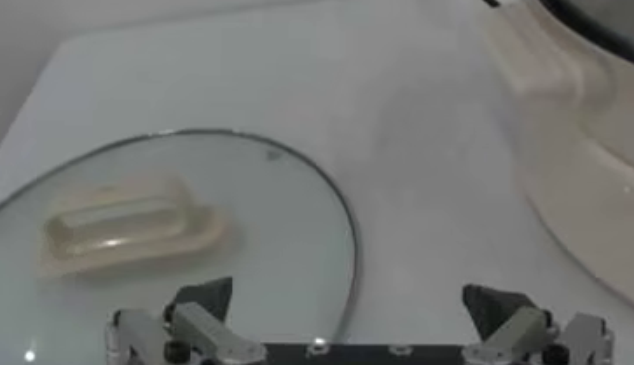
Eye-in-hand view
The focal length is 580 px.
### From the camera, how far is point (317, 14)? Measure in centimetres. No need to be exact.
I'd estimate 63 centimetres.

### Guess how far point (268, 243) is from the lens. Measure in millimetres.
I'd estimate 389 millimetres.

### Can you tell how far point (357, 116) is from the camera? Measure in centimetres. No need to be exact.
The camera is 49 centimetres from point (357, 116).

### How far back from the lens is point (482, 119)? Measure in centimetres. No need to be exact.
It's roughly 47 centimetres from the lens.

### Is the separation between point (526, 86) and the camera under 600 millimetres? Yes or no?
yes

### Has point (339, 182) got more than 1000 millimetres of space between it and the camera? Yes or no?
no

